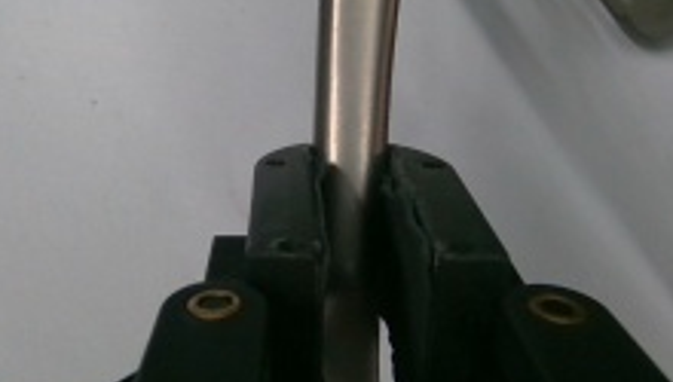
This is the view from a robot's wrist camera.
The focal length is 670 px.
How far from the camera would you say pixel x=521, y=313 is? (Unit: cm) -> Somewhere near 7.2 centimetres.
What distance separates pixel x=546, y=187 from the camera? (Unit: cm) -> Looks like 17.6 centimetres.
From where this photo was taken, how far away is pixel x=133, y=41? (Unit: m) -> Around 0.176 metres.
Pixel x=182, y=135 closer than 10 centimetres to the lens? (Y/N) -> N.
